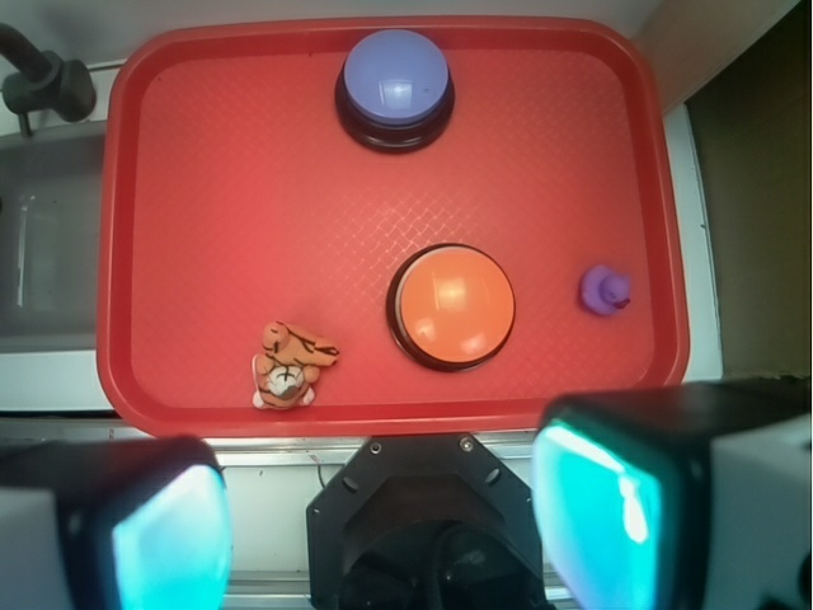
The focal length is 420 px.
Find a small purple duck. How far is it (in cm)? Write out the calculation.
Location: (604, 289)
Endpoints: (579, 291), (629, 291)
Apparent size = 629 - 579 = 50 px
Real size ~ 3.4 cm
Depth = focal length * real size / apparent size = 420 * 3.4 / 50 = 28.6 cm
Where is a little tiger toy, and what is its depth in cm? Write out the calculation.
Location: (291, 364)
Endpoints: (276, 408), (305, 332)
Apparent size = sqrt((305 - 276)**2 + (408 - 332)**2) = 81 px
Real size ~ 5.4 cm
Depth = focal length * real size / apparent size = 420 * 5.4 / 81 = 28.0 cm
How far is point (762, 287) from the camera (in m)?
0.280
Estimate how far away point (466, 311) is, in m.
0.265
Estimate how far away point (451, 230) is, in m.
0.303
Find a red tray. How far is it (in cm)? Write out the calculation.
Location: (230, 191)
Endpoints: (102, 236), (674, 216)
Apparent size = sqrt((674 - 102)**2 + (236 - 216)**2) = 572 px
Real size ~ 41.2 cm
Depth = focal length * real size / apparent size = 420 * 41.2 / 572 = 30.3 cm
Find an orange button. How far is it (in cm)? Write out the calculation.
Location: (454, 305)
Endpoints: (423, 251), (479, 364)
Apparent size = sqrt((479 - 423)**2 + (364 - 251)**2) = 126 px
Real size ~ 8.0 cm
Depth = focal length * real size / apparent size = 420 * 8.0 / 126 = 26.7 cm
